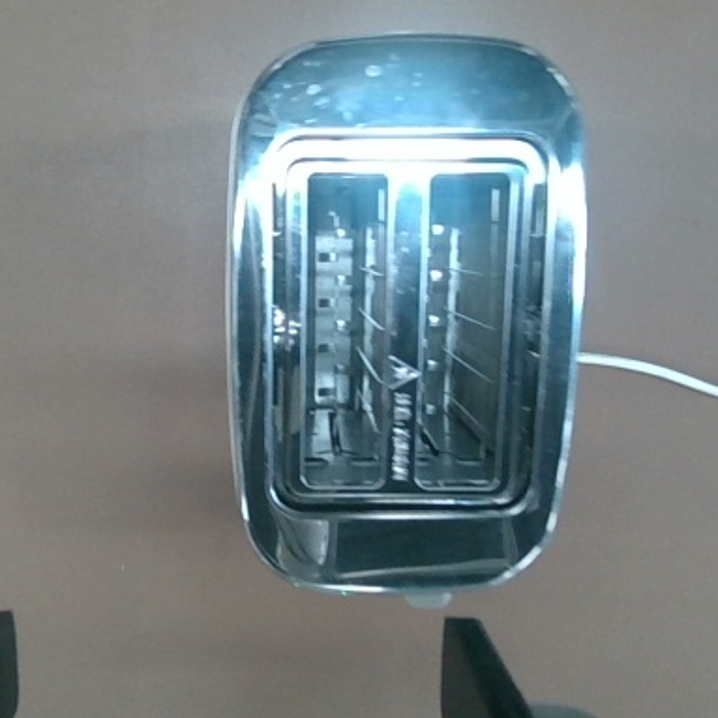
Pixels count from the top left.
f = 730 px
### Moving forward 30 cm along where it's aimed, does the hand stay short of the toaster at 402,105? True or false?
false

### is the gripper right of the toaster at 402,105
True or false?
false

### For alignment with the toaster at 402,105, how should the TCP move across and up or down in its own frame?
6.1 cm to the right, then 15.3 cm up

